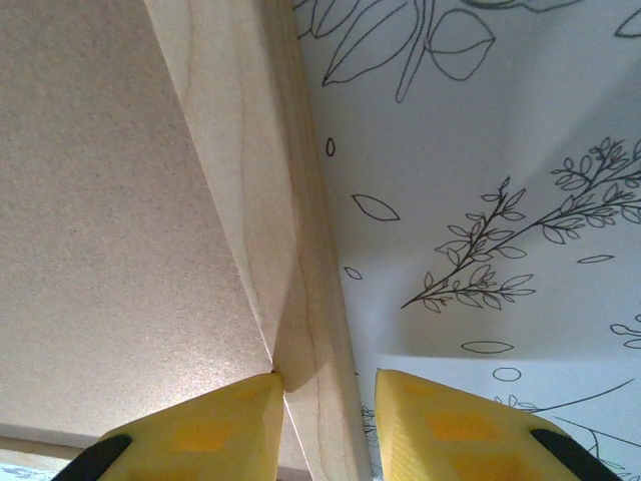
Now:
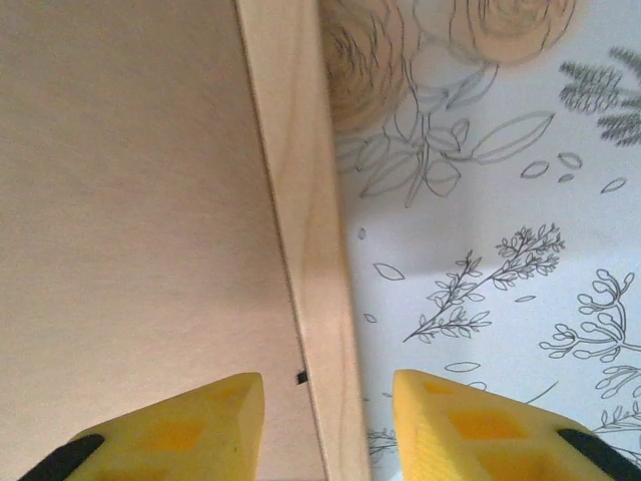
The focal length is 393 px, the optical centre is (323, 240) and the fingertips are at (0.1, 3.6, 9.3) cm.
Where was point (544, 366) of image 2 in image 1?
[614, 357]
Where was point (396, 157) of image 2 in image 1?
[378, 9]
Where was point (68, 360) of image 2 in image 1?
out of view
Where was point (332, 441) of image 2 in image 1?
[309, 430]
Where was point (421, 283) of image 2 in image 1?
[425, 226]
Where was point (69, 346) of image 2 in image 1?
out of view
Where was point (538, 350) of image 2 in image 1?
[608, 334]
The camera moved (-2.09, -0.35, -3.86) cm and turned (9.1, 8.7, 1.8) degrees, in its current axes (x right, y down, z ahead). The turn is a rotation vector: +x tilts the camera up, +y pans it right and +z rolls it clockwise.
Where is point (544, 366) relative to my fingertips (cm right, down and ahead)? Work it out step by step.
Match in image 1: (614, 357)
Lens distortion: small
Corrected for the turn = (614, 357) rotated by (-9.1, -8.7, -1.8) degrees = (548, 406)
Disparity in y = 406 - 366 = 40 px
Pixels from centre = 406 - 240 = 166 px
Depth = (focal length * move down - pixels from centre * move ahead) / disparity = (393 * (-0.35) - 166 * (-3.86)) / 40 = (-137.55 - (-640.76)) / 40 = 503.21 / 40 = 12.6 cm
Right of the camera = (x - centre x) * depth / focal length = (544 - 323) * 12.6 / 393 = 7.1 cm
Down from the camera = (y - centre y) * depth / focal length = (366 - 240) * 12.6 / 393 = 4.0 cm
Offset = (right, down, depth) - fingertips = (7.1, 4.0, 12.6) - (0.1, 3.6, 9.3) = (7.0, 0.4, 3.3) cm
Is that point where the fingertips would close? no
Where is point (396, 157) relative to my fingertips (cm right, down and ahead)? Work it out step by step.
Match in image 1: (378, 9)
Lens distortion: small
Corrected for the turn = (378, 9) rotated by (-9.1, -8.7, -1.8) degrees = (310, 87)
Disparity in x = 310 - 396 = -86 px
Pixels from centre = 310 - 323 = -13 px
Depth = (focal length * move right - pixels from centre * move ahead) / disparity = (393 * (-2.09) - (-13) * (-3.86)) / (-86) = (-821.37 - 50.18) / (-86) = -871.55 / (-86) = 10.1 cm
Right of the camera = (x - centre x) * depth / focal length = (396 - 323) * 10.1 / 393 = 1.9 cm
Down from the camera = (y - centre y) * depth / focal length = (157 - 240) * 10.1 / 393 = -2.1 cm
Offset = (right, down, depth) - fingertips = (1.9, -2.1, 10.1) - (0.1, 3.6, 9.3) = (1.8, -5.7, 0.8) cm
Is that point where the fingertips would close? no
